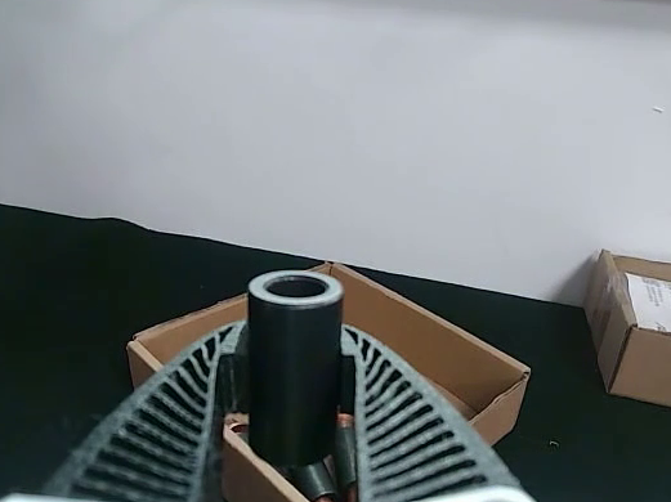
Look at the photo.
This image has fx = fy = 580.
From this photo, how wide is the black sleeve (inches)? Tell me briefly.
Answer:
I'd put it at 0.7 inches.
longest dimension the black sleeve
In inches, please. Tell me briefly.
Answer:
It comes to about 1.6 inches.
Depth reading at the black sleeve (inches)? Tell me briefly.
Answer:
Around 4.5 inches.
